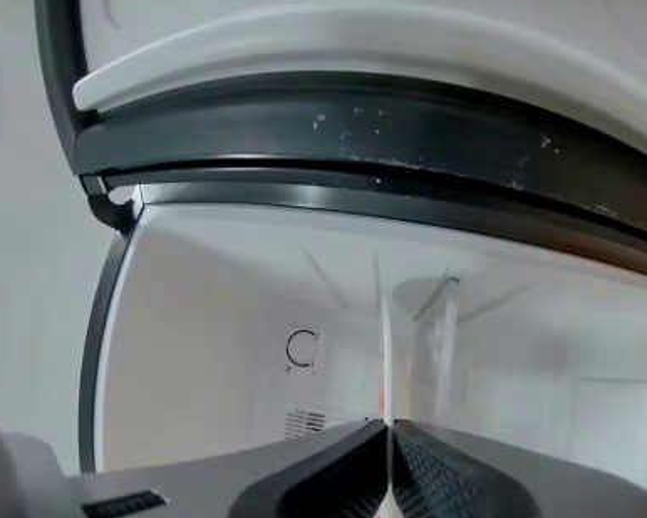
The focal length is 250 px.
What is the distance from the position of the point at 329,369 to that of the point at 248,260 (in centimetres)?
18.3

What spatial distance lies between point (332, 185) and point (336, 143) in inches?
0.74

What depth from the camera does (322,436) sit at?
0.085 meters

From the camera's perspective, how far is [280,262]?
175mm

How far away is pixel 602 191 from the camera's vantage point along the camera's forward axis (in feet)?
0.168

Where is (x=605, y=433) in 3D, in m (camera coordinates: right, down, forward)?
(0.267, 0.165, 0.110)

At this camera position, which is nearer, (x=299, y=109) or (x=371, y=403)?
(x=299, y=109)

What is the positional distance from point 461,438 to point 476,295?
0.348 feet

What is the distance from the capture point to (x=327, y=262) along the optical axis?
158 mm

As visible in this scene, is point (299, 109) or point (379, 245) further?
point (379, 245)

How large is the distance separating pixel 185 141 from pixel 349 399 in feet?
0.952

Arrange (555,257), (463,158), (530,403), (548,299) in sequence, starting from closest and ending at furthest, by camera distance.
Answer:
(463,158)
(555,257)
(548,299)
(530,403)

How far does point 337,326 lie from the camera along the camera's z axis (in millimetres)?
310

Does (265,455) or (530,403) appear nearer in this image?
(265,455)

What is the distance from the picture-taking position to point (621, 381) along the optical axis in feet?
0.379

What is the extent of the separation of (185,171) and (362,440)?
0.425 ft

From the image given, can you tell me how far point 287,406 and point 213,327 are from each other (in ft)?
0.493

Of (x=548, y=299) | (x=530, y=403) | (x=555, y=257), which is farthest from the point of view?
(x=530, y=403)

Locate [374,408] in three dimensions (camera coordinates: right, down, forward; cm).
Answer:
(5.4, 17.5, 26.1)

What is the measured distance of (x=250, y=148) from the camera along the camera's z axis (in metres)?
0.087

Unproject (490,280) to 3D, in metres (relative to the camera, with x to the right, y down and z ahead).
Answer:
(0.096, 0.010, 0.126)

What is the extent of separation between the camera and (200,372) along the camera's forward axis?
7.80 inches

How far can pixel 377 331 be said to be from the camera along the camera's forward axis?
0.967 feet
